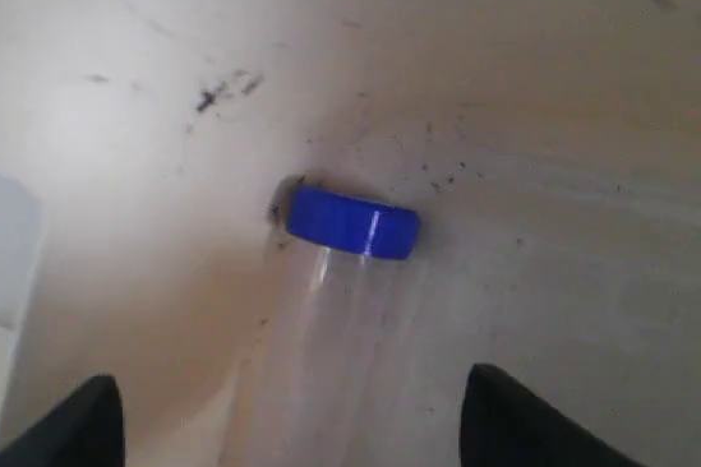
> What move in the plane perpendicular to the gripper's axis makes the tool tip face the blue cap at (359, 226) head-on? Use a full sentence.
The planar move that aligns the end effector with the blue cap at (359, 226) is 16 mm to the right and 23 mm up.
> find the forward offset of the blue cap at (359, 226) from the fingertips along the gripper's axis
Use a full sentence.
In the pointing direction, the distance still to close between the jaws and the blue cap at (359, 226) is 49 mm.
